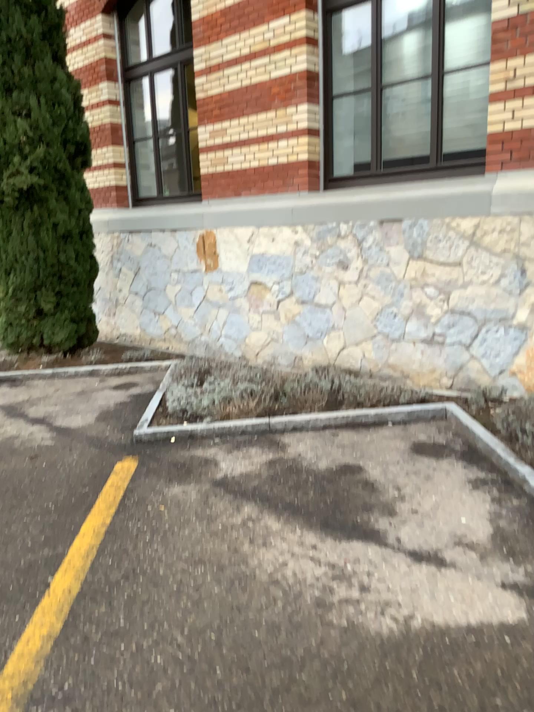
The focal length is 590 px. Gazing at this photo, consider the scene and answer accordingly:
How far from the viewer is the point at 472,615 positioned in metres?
2.20

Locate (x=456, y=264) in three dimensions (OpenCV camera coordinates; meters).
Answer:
(1.48, -0.65, 4.58)

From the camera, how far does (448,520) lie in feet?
9.55

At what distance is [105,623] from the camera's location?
2.30 metres

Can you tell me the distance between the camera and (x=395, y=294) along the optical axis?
4.98 meters

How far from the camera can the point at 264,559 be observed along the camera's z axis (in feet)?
8.69

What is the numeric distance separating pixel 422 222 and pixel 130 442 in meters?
2.85

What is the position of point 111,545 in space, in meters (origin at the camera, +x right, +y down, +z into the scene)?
(-0.76, 0.97, 2.90)

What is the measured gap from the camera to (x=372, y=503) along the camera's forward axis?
10.3 ft

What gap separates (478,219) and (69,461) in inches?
136

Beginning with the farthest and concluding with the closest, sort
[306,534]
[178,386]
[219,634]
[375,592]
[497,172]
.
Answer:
[178,386] > [497,172] > [306,534] > [375,592] > [219,634]

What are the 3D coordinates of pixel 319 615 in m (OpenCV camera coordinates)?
(0.21, 1.02, 2.25)

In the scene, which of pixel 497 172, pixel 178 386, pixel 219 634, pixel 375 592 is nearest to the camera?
pixel 219 634

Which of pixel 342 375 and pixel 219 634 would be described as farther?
pixel 342 375

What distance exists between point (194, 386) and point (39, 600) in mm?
2537

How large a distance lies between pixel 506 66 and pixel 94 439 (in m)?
4.05

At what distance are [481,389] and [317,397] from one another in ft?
4.22

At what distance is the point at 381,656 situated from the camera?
2.02 m

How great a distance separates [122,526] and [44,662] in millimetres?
985

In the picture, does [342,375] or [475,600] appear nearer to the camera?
[475,600]

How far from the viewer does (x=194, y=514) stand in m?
3.12

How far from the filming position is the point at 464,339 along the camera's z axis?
4.66 meters

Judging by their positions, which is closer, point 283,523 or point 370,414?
point 283,523
